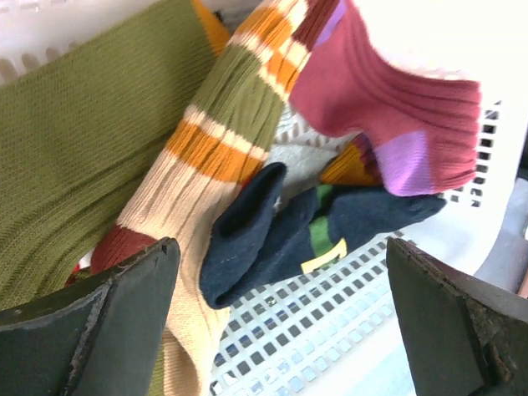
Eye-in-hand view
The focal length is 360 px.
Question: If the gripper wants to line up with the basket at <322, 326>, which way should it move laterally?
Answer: Right.

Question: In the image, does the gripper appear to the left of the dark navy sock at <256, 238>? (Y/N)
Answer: N.

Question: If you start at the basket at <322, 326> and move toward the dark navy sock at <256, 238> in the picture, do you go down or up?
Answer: Up.

